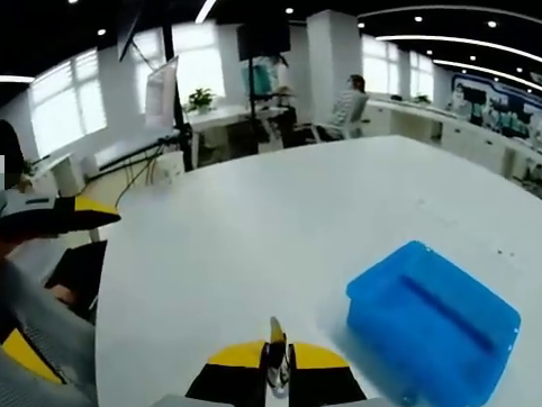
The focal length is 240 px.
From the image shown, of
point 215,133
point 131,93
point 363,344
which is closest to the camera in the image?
point 363,344

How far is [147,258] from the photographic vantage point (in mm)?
335

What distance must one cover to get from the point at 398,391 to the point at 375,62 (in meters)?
6.013

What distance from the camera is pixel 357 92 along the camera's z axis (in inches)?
77.21

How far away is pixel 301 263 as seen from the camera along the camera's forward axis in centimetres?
30.1

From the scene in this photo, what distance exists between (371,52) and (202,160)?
15.608 feet

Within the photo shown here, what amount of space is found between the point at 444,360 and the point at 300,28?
5605 millimetres

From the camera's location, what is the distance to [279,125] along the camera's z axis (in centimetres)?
254.9

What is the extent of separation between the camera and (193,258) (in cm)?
32.8

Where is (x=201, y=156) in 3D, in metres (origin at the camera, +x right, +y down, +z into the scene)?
(-0.683, -0.471, 2.264)

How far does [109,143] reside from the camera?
370.0 centimetres

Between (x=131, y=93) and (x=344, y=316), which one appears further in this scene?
(x=131, y=93)

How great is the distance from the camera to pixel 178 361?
0.602 ft

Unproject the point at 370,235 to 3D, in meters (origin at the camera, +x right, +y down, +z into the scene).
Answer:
(0.153, 0.047, 0.341)

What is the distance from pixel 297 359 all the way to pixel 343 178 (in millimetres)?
504

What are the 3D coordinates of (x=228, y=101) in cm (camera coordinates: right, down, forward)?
(-85.9, -208.9, 449.4)

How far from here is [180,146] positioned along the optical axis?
2.753ft

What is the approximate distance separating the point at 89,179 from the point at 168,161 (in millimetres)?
4656

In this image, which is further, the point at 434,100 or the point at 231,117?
the point at 434,100

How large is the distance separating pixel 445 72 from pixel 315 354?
7.009 meters

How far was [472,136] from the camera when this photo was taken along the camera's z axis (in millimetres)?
1738

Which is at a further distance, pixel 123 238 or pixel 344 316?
pixel 123 238

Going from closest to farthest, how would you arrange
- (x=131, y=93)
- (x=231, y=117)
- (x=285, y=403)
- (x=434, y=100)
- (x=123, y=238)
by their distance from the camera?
1. (x=285, y=403)
2. (x=123, y=238)
3. (x=231, y=117)
4. (x=131, y=93)
5. (x=434, y=100)
